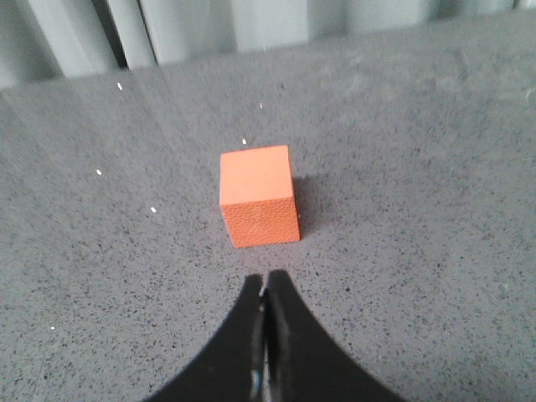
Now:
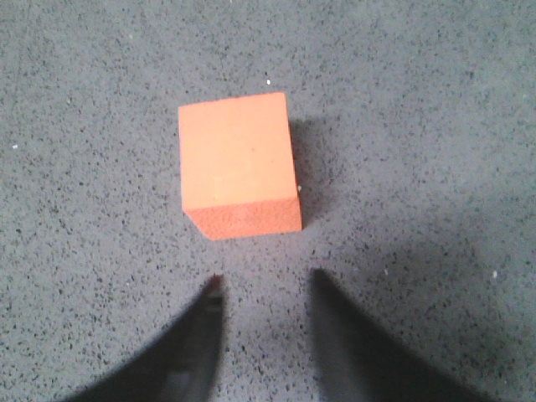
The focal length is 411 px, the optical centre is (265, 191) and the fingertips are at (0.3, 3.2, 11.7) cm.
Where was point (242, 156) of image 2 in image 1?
[259, 176]
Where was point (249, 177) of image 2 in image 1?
[262, 187]
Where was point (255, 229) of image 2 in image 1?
[266, 234]
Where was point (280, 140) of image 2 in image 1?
[283, 167]
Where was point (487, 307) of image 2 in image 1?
[433, 285]
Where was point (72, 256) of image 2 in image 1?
[136, 259]
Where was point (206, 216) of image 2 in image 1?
[234, 214]
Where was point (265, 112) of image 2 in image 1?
[274, 155]
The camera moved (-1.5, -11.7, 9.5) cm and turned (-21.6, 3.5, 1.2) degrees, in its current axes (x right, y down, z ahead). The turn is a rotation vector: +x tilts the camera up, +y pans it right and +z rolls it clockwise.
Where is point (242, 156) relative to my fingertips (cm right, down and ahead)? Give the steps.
Match in image 1: (259, 176)
Lens distortion: small
With the camera's turn undone = (259, 176) rotated by (21.6, -3.5, -1.2) degrees = (230, 11)
Parallax in y = 11 - 156 = -145 px
Pixels from centre = 11 - 191 = -180 px
Depth = (focal length · move down - pixels from centre · move ahead) / parallax = (411 · (-11.7) - (-180) · 9.5) / (-145) = (-4808.7 - (-1710)) / (-145) = -3098.7 / (-145) = 21.4 cm
Right of the camera = (x - centre x) · depth / focal length = (242 - 265) · 21.4 / 411 = -1.2 cm
Down from the camera = (y - centre y) · depth / focal length = (156 - 191) · 21.4 / 411 = -1.8 cm
Offset = (right, down, depth) - fingertips = (-1.2, -1.8, 21.4) - (0.3, 3.2, 11.7) = (-1.5, -5.0, 9.7) cm
Would closing now pinch that exact spot? no
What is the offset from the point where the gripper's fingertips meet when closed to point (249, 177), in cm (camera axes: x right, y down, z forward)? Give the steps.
Match in image 1: (262, 187)
Lens distortion: small
With the camera's turn undone = (262, 187) rotated by (21.6, -3.5, -1.2) degrees = (233, 24)
Parallax in y = 24 - 177 = -153 px
Pixels from centre = 24 - 191 = -167 px
Depth = (focal length · move down - pixels from centre · move ahead) / parallax = (411 · (-11.7) - (-167) · 9.5) / (-153) = (-4808.7 - (-1586.5)) / (-153) = -3222.2 / (-153) = 21.1 cm
Right of the camera = (x - centre x) · depth / focal length = (249 - 265) · 21.1 / 411 = -0.8 cm
Down from the camera = (y - centre y) · depth / focal length = (177 - 191) · 21.1 / 411 = -0.7 cm
Offset = (right, down, depth) - fingertips = (-0.8, -0.7, 21.1) - (0.3, 3.2, 11.7) = (-1.1, -3.9, 9.4) cm
Would closing now pinch that exact spot? no
